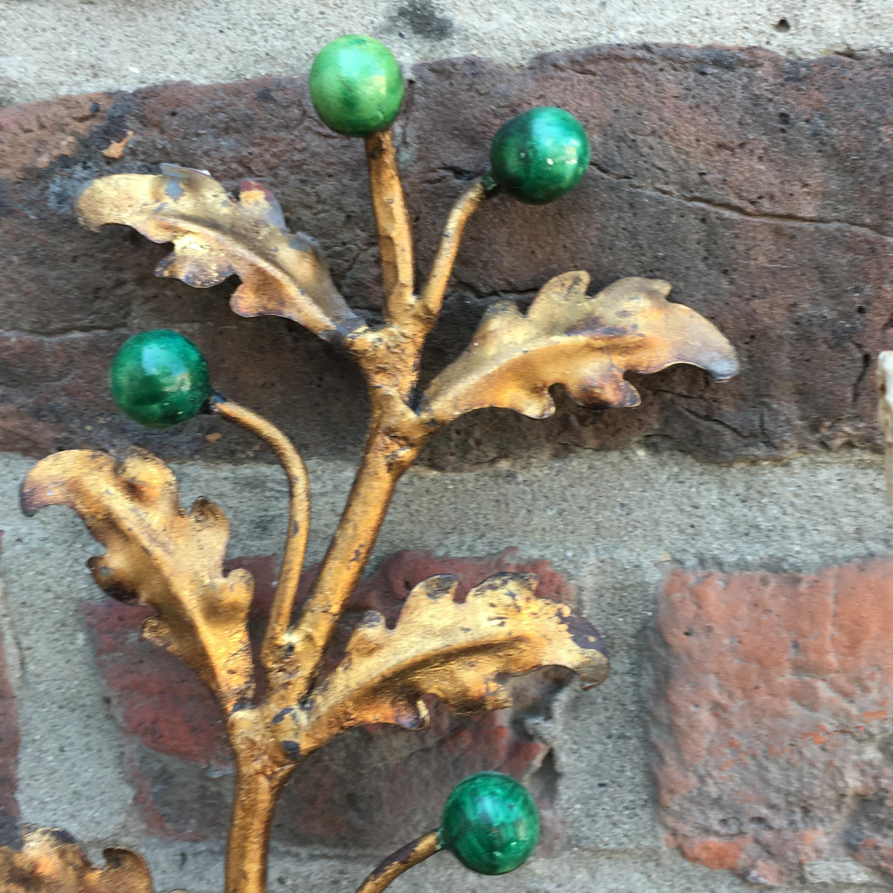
The distance from the camera to the gilded oak leaf at 448,655 is 307 millimetres.
The distance from the camera to the weathered brick at 343,772 is 355 millimetres.
The distance from the camera to the green painted metal ball at 489,823 is 299 millimetres.
The distance from the camera to the green lacquered ball at 540,154 is 311 millimetres.
The distance from the camera to the gold leaf with worn paint at 575,348 is 315 millimetres.
The distance from the camera to the spot at pixel 678,602 is 345 millimetres.
The direct distance between the green lacquered ball at 540,154 and the weathered brick at 343,772 works out to 143 millimetres.
The distance from the camera to the spot at pixel 216,476 comes out to 362 millimetres.
